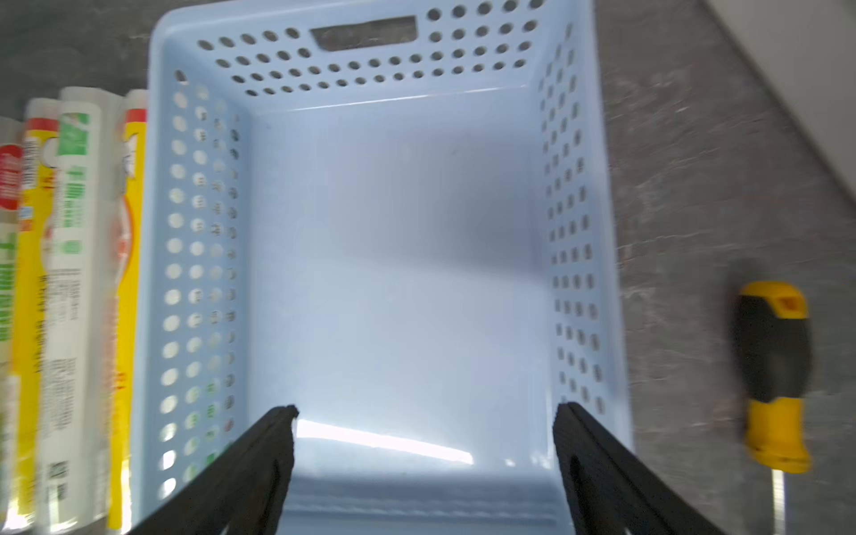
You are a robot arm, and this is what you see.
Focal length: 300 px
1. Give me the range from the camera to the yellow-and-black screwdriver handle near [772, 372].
7.3 inches.
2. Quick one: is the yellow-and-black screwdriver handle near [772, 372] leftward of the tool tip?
No.
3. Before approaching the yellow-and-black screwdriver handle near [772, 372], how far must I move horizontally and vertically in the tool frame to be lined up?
Right 8.5 inches, then down 2.1 inches.
